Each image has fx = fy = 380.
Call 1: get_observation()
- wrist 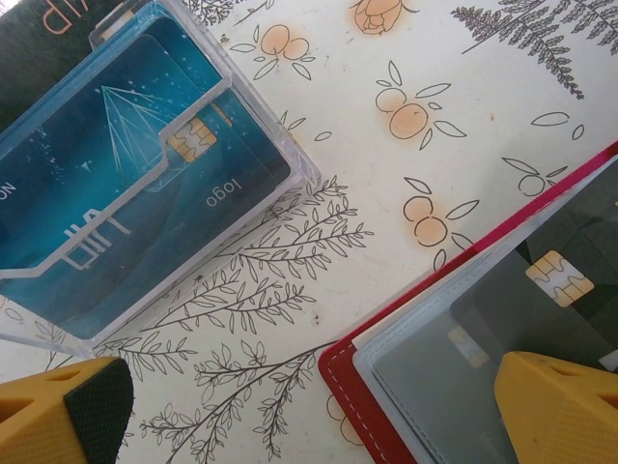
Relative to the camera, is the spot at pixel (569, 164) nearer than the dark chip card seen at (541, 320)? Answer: no
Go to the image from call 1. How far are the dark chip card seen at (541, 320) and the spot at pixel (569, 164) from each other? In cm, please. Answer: 5.0
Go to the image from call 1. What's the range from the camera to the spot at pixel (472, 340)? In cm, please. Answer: 9.7
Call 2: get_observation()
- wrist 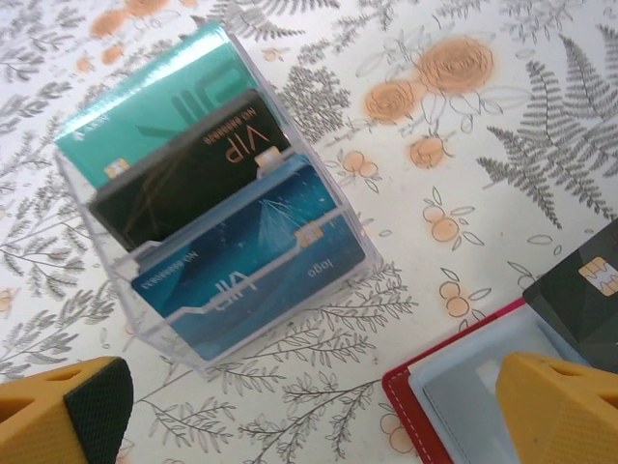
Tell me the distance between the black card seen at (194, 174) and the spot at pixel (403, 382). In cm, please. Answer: 12.7
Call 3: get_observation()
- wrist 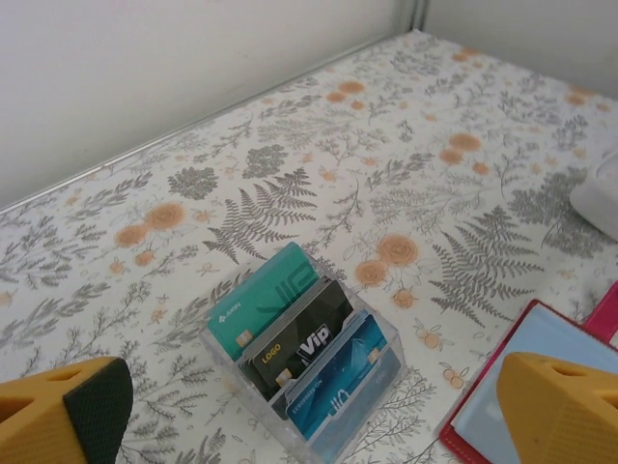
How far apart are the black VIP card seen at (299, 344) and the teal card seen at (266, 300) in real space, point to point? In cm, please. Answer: 4.0
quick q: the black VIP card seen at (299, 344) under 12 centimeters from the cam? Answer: no
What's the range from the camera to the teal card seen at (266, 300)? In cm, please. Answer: 27.7
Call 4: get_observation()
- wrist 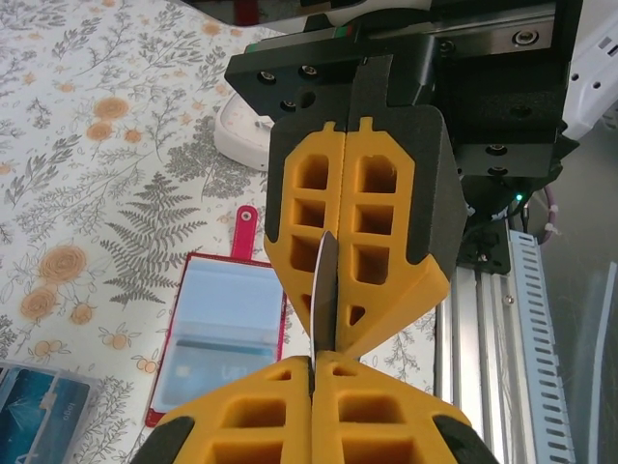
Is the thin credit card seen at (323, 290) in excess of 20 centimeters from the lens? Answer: no
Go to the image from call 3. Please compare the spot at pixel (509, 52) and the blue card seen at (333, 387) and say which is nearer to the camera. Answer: blue card seen at (333, 387)
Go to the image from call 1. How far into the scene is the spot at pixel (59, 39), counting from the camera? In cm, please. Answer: 10.3
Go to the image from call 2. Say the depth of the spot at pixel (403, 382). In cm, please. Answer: 16.1
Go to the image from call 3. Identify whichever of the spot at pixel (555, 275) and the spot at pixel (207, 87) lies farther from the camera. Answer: spot at pixel (207, 87)
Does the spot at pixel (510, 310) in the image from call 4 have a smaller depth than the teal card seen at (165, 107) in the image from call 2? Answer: no
